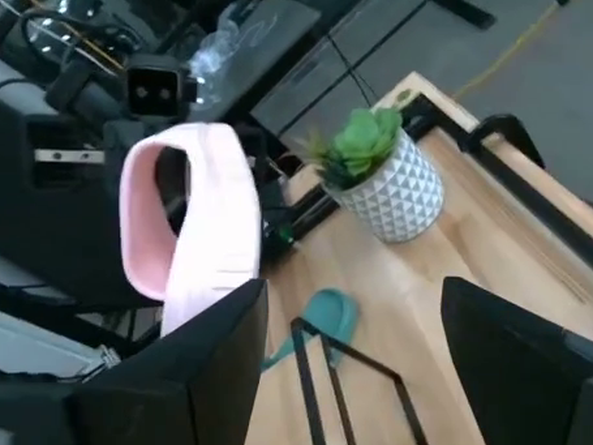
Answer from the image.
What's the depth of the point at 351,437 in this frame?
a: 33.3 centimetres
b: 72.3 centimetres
a: 33.3 centimetres
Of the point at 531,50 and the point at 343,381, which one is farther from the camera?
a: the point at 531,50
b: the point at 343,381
a: the point at 531,50
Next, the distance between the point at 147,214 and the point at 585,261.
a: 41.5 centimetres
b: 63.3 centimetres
a: 41.5 centimetres
